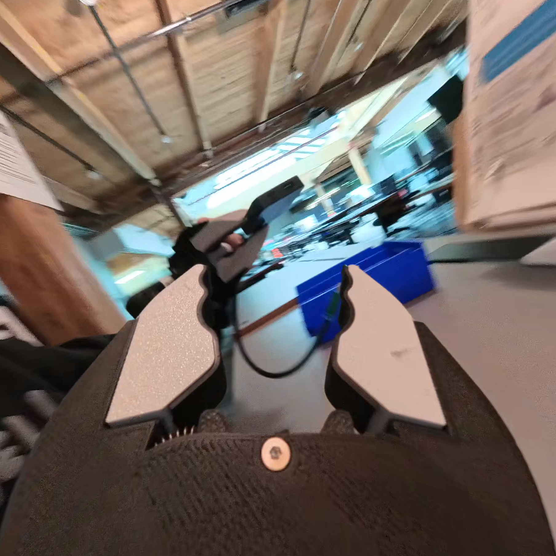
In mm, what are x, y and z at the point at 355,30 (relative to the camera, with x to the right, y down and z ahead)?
(1311, -4210, 4325)

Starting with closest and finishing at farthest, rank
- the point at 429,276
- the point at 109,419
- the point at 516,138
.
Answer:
the point at 109,419 → the point at 516,138 → the point at 429,276

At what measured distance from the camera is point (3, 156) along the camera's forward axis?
0.809 m

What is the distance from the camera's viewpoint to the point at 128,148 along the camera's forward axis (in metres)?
3.650

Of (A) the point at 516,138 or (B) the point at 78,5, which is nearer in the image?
(A) the point at 516,138

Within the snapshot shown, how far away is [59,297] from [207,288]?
0.917 meters

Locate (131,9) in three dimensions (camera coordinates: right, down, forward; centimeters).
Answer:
(-134.7, -245.6, 230.5)

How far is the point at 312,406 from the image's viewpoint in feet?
1.212

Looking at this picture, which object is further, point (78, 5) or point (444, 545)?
point (78, 5)

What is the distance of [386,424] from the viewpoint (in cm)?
6.1

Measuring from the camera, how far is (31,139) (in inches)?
116.64

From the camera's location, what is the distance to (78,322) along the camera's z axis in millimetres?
782

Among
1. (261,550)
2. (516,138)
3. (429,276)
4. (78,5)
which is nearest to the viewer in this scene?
(261,550)

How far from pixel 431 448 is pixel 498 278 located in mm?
512

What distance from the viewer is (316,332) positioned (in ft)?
1.726

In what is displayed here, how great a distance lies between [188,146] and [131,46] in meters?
2.948

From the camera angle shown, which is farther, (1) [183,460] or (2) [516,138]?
(2) [516,138]

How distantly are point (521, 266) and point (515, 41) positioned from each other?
0.336 metres

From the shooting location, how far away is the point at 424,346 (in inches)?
3.11

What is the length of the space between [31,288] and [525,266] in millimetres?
1225

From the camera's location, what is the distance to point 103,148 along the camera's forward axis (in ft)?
12.258

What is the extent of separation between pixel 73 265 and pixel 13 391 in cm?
68.6

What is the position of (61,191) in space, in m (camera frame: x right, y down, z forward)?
(-3.413, -1.356, 3.896)
